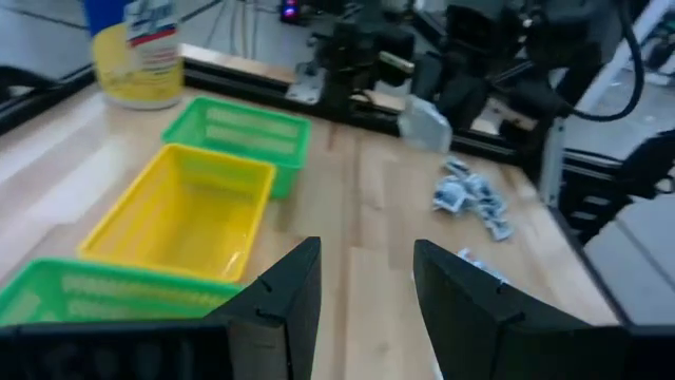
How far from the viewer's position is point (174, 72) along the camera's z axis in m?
0.484

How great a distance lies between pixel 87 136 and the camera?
411 mm

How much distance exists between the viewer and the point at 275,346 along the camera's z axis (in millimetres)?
54

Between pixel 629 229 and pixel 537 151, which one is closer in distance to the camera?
pixel 537 151

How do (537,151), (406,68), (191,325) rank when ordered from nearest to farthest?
(191,325), (406,68), (537,151)

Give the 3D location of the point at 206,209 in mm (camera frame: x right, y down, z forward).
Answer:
(-144, 18, 365)

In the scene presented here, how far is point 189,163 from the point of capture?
354mm

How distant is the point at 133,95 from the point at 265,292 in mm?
500

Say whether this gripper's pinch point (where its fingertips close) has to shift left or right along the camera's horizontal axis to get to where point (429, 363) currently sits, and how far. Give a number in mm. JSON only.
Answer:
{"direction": "right", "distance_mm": 67}

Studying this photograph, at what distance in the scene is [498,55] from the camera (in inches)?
12.16

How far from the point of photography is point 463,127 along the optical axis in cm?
33.2

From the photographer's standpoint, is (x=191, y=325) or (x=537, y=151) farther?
(x=537, y=151)

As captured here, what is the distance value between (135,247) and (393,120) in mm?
441

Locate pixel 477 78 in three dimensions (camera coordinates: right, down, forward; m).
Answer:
(0.121, -0.101, 0.300)

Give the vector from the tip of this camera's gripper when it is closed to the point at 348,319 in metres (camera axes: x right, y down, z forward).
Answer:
(-0.003, 0.095, 0.198)

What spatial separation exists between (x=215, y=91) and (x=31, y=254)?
36.6cm

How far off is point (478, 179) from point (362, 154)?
188 mm

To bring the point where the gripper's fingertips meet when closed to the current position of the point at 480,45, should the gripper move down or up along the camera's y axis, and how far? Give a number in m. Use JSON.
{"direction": "up", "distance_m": 0.152}

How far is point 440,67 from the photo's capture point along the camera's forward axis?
31.4 centimetres

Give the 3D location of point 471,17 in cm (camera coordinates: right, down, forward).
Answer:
(11.2, -15.0, 28.9)

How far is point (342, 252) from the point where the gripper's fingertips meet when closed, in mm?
262

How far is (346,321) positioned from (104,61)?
44.0cm

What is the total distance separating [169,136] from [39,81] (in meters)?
0.215

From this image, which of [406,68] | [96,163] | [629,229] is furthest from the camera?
[629,229]

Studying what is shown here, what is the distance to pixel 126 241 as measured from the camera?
0.921 ft

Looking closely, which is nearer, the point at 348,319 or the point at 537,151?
the point at 348,319

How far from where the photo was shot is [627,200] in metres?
0.654
